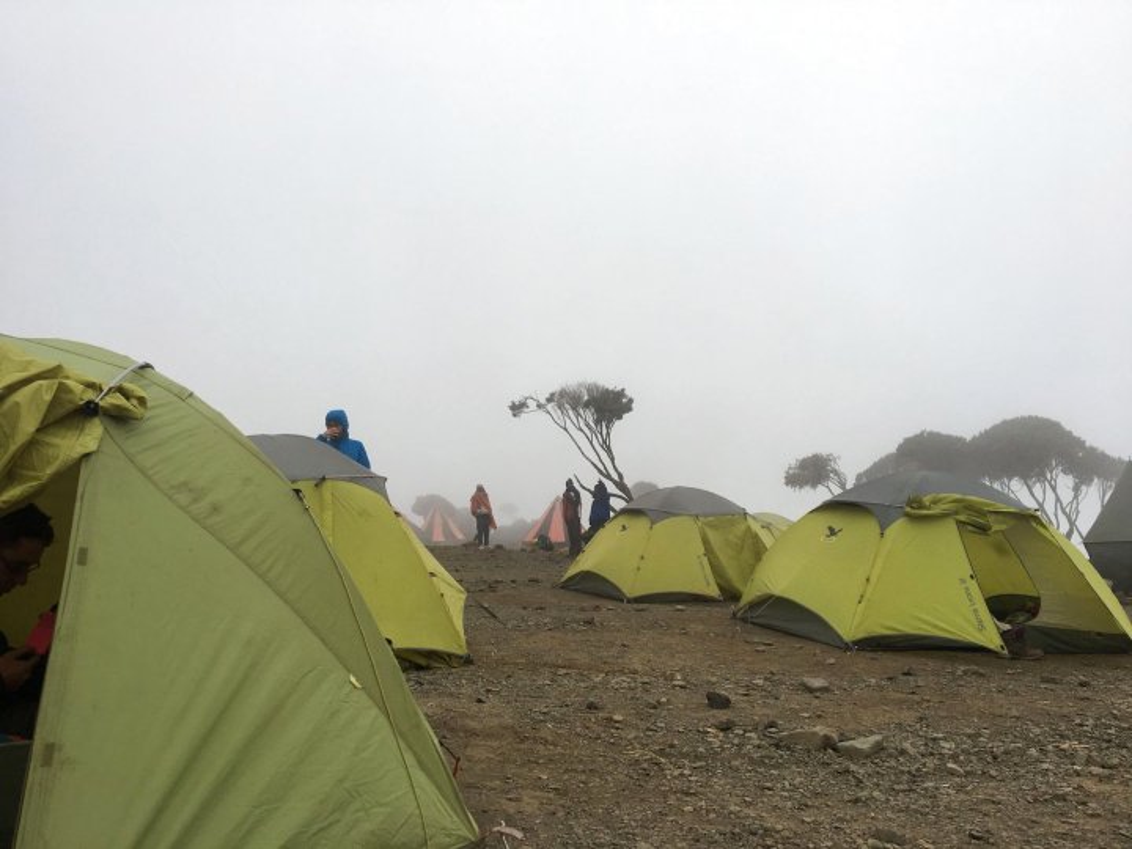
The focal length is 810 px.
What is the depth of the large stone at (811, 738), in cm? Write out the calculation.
Opposite edges: (775, 738), (839, 738)
Physical span ~ 39.0 cm
Span in pixels = 839 - 775 = 64 px
Depth = focal length * physical span / span in pixels = 810 * 39.0 / 64 = 493.6 cm
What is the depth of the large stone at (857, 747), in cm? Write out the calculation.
Opposite edges: (835, 751), (884, 741)
Physical span ~ 29.9 cm
Span in pixels = sqrt((884 - 835)**2 + (751 - 741)**2) = 50 px
Depth = focal length * physical span / span in pixels = 810 * 29.9 / 50 = 484.4 cm
